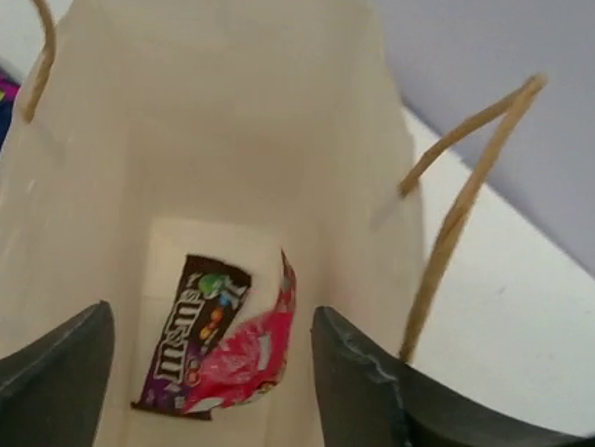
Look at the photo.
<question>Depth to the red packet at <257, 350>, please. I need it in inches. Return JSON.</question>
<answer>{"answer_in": 16.3}</answer>
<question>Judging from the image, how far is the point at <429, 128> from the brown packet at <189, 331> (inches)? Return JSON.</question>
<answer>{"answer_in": 11.2}</answer>
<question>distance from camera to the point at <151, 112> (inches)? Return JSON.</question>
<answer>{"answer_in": 11.7}</answer>
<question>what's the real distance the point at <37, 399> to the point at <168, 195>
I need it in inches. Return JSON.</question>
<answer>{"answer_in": 13.1}</answer>
